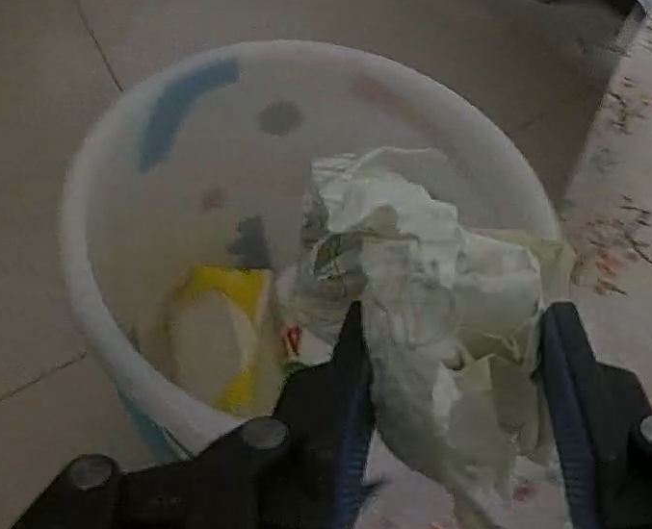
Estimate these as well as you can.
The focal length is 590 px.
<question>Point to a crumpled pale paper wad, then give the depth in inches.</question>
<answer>421,261, 3.9 inches</answer>
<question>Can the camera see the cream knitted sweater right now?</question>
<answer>No</answer>
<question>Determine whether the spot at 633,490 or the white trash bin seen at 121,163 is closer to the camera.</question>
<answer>The spot at 633,490 is closer.</answer>
